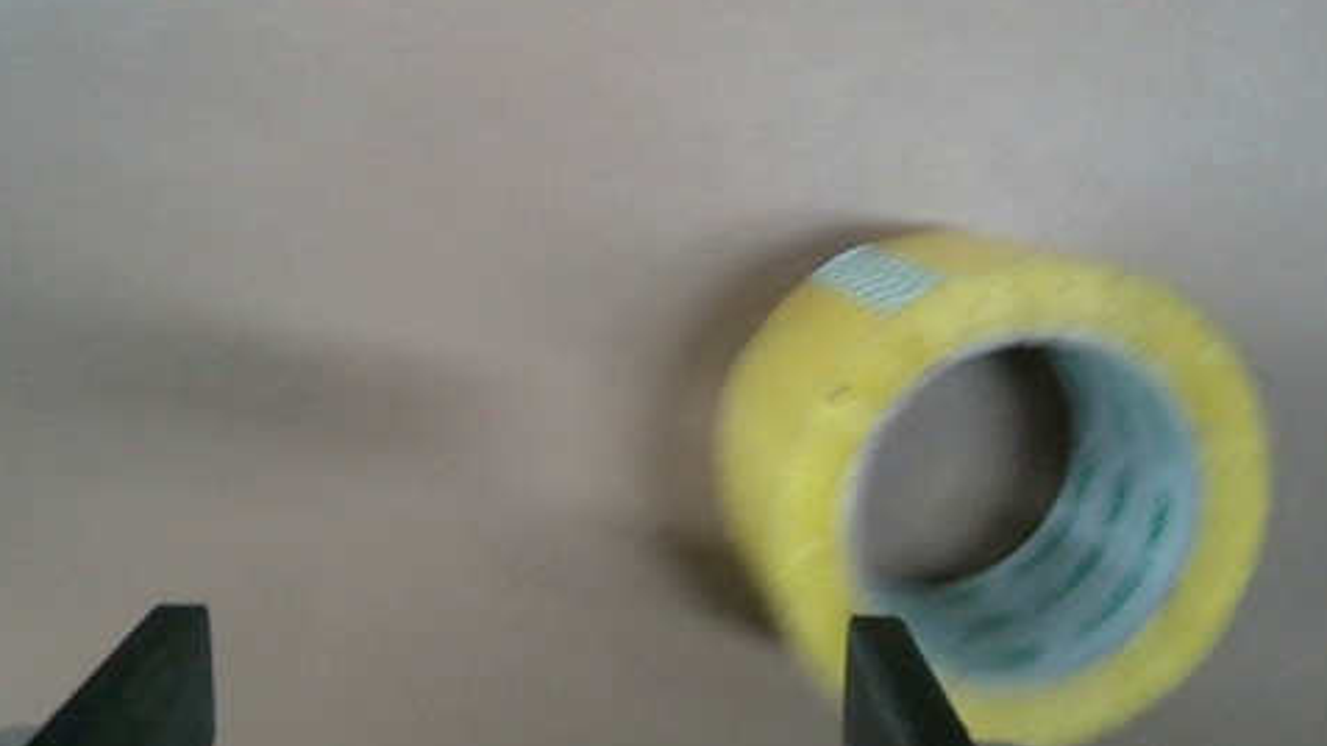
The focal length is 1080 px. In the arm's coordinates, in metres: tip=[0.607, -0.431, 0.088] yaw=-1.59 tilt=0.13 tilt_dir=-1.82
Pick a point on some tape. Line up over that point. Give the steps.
Tape: at (1069, 636)
Where the gripper would land: (505, 483)
Gap right in the picture ≈ 0.119 m
Gap up in the picture ≈ -0.028 m
Picture right, in the arm's axes = (cos(yaw), sin(yaw)) = (cos(-1.59), sin(-1.59)) = (-0.019, -1.000)
Picture up, in the arm's axes = (-sin(yaw), cos(yaw)) = (1.000, -0.019)
Move = gap right * picture right + gap up * picture up = 0.119 * (-0.019, -1.000) + (-0.028) * (1.000, -0.019) = (-0.030, -0.118) m
New position = tip + move = (0.607, -0.431) + (-0.030, -0.118) = (0.577, -0.549) m
Length of the move = sqrt((-0.030)^2 + (-0.118)^2) = 0.122 m
Already lined up (within 0.02 m)? 0.122 >= 0.02, so no
